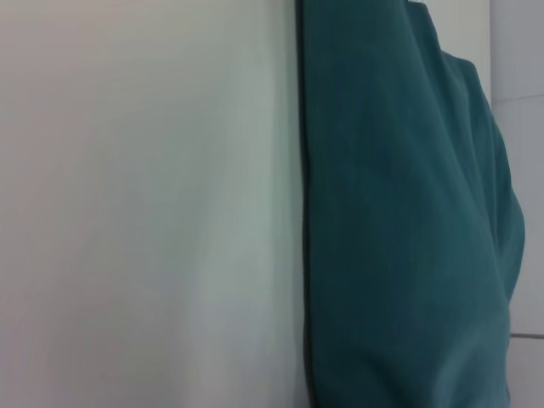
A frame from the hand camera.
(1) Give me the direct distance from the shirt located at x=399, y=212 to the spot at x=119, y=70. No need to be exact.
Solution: Roughly 12 cm.
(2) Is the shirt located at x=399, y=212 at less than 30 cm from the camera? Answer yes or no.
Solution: Yes.
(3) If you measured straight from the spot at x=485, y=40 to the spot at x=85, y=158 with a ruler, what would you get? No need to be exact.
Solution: Roughly 84 cm.
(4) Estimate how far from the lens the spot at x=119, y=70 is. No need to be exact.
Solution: Roughly 12 cm.
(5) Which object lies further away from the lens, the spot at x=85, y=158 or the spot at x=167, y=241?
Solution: The spot at x=167, y=241.
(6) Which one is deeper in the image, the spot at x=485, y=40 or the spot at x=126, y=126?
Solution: The spot at x=485, y=40.
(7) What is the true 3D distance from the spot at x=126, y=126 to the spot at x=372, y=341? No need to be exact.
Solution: Roughly 12 cm.
